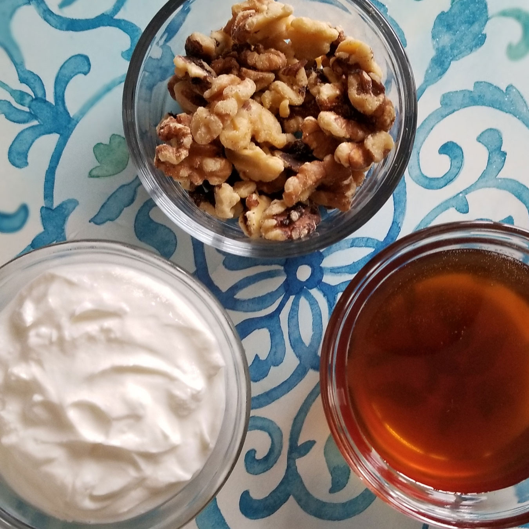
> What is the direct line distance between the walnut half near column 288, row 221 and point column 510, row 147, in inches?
4
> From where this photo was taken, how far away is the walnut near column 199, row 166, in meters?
0.31
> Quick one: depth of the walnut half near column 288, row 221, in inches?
12
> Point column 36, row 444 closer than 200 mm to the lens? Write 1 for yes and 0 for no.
0
